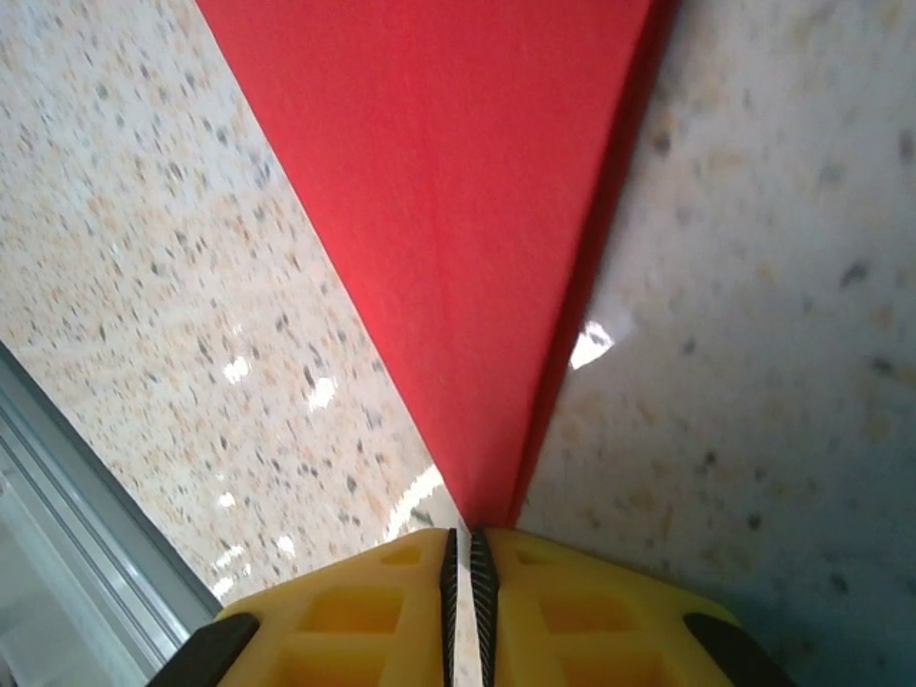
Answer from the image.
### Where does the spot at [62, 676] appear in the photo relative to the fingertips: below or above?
below

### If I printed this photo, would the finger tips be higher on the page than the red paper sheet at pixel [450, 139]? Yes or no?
no

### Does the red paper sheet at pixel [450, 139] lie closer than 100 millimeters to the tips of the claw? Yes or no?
yes

